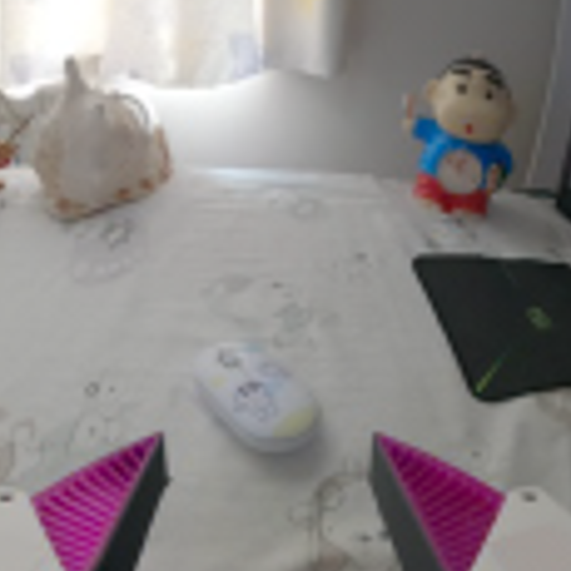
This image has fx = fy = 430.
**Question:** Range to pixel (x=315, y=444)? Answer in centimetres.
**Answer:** around 27.5 cm

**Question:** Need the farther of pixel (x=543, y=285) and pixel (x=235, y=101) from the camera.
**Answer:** pixel (x=235, y=101)

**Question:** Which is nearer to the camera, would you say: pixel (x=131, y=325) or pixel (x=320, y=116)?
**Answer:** pixel (x=131, y=325)

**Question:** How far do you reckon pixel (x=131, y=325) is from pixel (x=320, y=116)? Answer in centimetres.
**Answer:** around 65.7 cm

